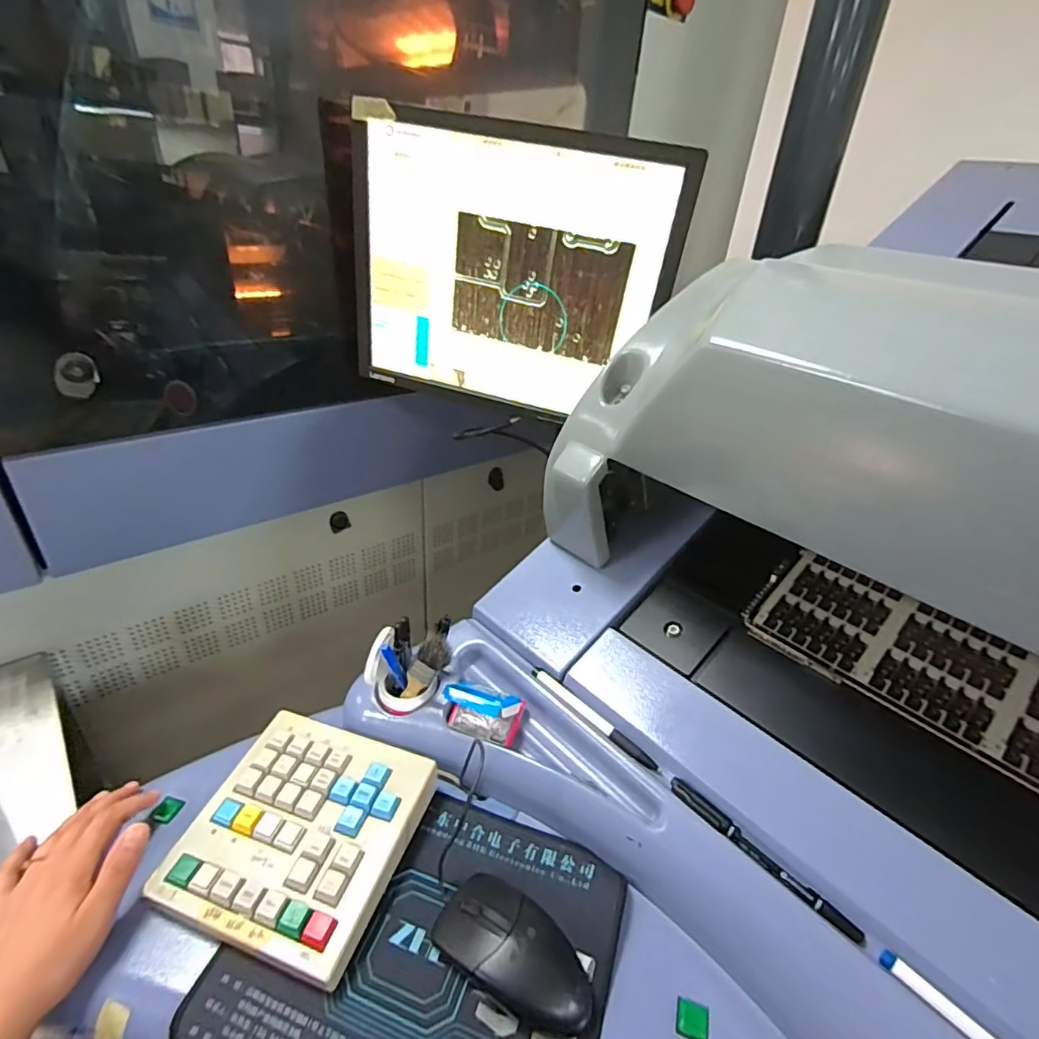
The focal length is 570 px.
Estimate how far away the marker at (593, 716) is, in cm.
48.9
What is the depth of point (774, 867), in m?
0.397
